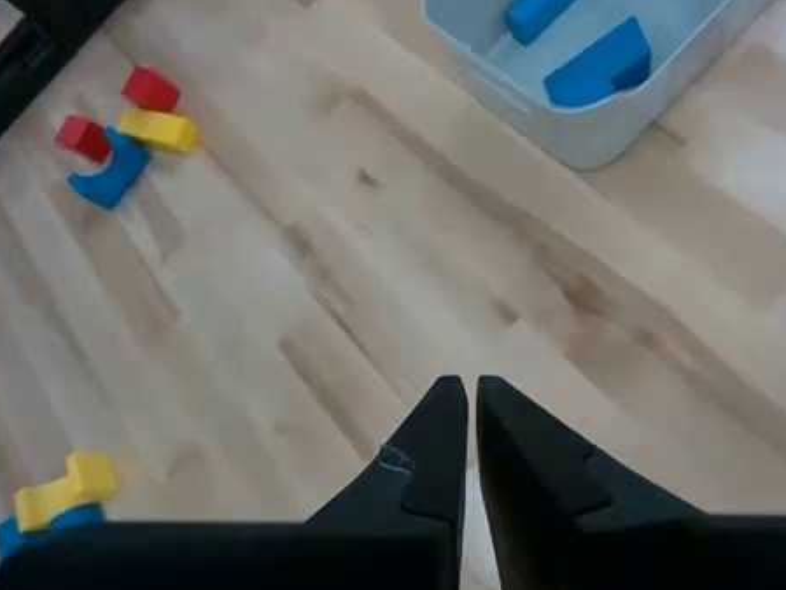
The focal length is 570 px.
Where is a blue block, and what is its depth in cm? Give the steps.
Location: (104, 188)
Edges: (88, 198), (132, 139)
Apparent size = √((132 − 88)² + (198 − 139)²) = 74 px
True size ≈ 6.1 cm
Depth = focal length × true size ÷ apparent size = 570 × 6.1 ÷ 74 = 47.0 cm
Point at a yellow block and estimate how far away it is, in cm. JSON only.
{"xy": [167, 130], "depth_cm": 46.8}
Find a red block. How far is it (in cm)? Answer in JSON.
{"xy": [151, 91], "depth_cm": 47.5}
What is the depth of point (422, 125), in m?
0.41
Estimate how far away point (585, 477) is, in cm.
6.7
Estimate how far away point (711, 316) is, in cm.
30.9
